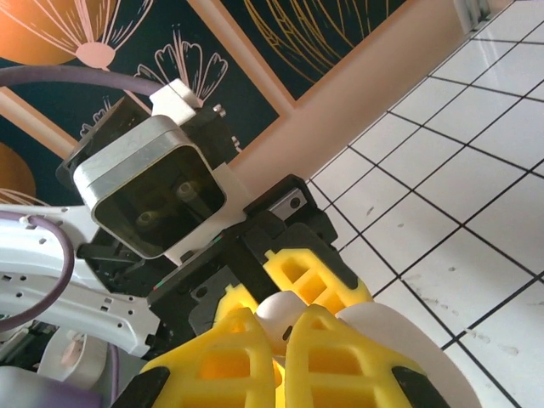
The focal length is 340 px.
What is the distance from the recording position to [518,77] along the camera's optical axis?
19.67 inches

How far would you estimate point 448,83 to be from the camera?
59.2 centimetres

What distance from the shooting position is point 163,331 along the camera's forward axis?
0.404 meters

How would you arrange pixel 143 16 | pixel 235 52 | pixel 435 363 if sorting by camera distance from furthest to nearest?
pixel 235 52 > pixel 143 16 > pixel 435 363

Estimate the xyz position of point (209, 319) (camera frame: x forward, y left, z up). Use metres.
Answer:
(0.133, 0.025, -0.044)

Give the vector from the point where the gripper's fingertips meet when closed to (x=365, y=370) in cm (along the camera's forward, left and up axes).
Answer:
(-3.0, -1.6, 0.4)

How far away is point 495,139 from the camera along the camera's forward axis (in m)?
0.458

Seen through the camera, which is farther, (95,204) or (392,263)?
(392,263)

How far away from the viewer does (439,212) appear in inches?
17.47

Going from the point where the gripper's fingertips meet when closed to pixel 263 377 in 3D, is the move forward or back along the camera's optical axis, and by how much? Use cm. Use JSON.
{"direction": "back", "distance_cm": 3.3}

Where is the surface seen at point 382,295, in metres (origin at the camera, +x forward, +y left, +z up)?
(0.423, -0.141, -0.111)

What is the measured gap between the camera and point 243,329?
79 millimetres

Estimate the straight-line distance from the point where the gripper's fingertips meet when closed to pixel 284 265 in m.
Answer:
0.046

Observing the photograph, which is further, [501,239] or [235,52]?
[235,52]

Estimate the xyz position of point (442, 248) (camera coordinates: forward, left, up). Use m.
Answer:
(0.411, -0.210, -0.051)

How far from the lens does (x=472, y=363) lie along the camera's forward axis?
0.320 metres

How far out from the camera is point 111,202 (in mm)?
110

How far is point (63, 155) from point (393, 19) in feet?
2.240

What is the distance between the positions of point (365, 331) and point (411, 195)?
44.6 cm

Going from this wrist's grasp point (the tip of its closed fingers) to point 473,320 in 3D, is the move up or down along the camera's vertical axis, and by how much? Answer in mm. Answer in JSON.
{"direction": "down", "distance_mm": 82}

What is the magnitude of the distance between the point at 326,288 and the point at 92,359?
2.358ft

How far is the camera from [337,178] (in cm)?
62.4

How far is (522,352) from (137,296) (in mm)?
346

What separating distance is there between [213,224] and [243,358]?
0.101m

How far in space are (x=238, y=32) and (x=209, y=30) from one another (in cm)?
5.1

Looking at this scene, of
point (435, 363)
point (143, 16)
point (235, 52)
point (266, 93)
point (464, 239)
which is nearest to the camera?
point (435, 363)

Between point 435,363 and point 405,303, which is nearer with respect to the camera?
point 435,363
